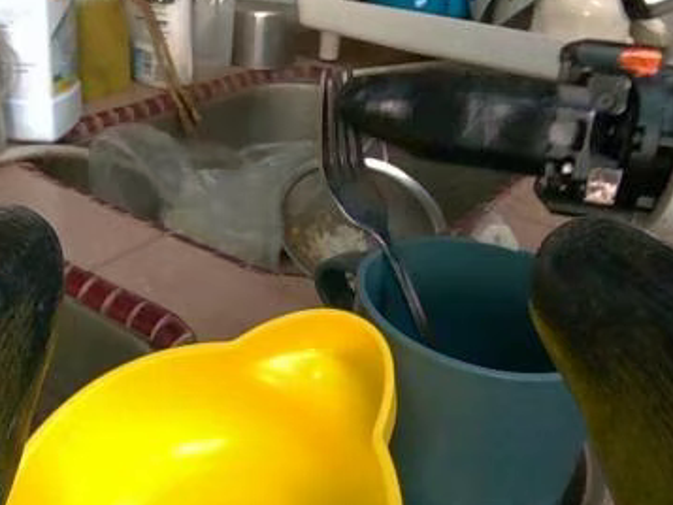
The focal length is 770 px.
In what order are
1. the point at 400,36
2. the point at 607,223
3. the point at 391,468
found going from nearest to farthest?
the point at 607,223 → the point at 391,468 → the point at 400,36

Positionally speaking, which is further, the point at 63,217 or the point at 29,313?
the point at 63,217

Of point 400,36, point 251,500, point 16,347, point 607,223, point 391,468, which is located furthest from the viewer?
point 400,36

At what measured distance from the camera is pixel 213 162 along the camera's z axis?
75.4 cm

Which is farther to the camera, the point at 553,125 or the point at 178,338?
the point at 178,338

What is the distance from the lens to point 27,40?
1.765 feet

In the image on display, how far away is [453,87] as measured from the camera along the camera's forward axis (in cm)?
23.6

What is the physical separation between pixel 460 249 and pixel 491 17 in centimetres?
62.6

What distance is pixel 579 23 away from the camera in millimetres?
716

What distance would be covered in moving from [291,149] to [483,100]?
1.928ft

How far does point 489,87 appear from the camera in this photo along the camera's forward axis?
237 millimetres

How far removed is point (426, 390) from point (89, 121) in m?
0.494

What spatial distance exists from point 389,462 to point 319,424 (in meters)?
0.035

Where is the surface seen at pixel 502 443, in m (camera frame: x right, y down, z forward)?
(0.050, 0.057, 0.241)

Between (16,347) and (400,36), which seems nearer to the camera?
(16,347)

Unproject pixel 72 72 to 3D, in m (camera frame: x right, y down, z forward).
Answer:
(-0.215, -0.148, 0.591)

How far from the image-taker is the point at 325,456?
0.228 m

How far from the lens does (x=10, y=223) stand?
3.54 inches

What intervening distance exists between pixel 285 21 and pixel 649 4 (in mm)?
638

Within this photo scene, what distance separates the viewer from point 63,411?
0.221 meters

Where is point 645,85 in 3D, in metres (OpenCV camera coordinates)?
(0.095, -0.052, 0.242)

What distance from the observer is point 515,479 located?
25.0 centimetres

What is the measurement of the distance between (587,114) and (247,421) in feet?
0.467
